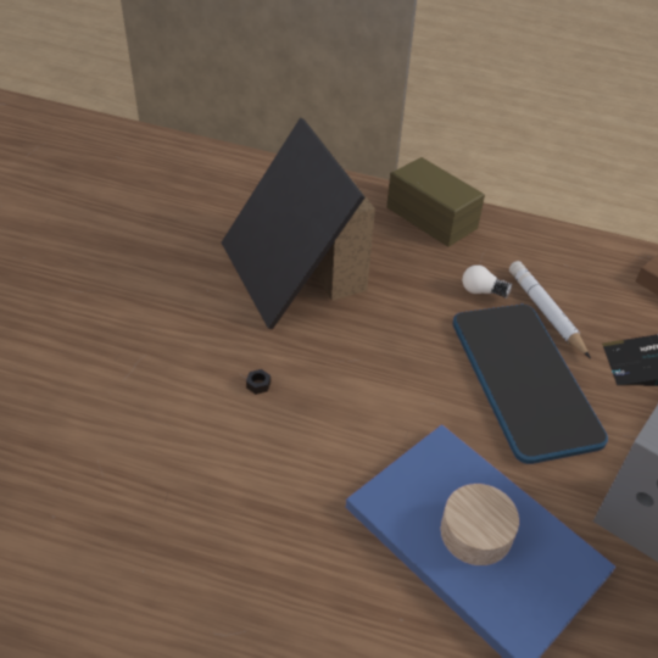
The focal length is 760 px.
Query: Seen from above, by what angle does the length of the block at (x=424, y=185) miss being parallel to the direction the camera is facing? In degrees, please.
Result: 45 deg
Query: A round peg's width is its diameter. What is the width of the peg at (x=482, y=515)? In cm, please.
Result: 5 cm
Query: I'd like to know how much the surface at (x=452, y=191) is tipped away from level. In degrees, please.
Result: 0 deg
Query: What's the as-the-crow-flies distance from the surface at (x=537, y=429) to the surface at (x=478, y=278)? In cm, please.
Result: 15 cm
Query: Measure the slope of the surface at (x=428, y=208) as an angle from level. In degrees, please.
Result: 90 deg
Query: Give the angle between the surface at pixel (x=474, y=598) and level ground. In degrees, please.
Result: 0 deg
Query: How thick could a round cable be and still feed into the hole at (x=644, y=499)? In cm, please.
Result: 1 cm
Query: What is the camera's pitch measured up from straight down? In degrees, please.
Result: 45 deg
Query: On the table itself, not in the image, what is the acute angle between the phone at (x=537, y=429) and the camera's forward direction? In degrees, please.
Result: 15 deg
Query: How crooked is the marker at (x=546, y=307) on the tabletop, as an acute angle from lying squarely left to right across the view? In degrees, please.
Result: 69 deg
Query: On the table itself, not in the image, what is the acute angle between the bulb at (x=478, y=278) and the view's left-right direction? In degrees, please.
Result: 28 deg
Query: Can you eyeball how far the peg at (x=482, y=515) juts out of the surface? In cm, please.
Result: 2 cm
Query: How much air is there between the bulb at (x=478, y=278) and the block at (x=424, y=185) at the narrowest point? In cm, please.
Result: 5 cm
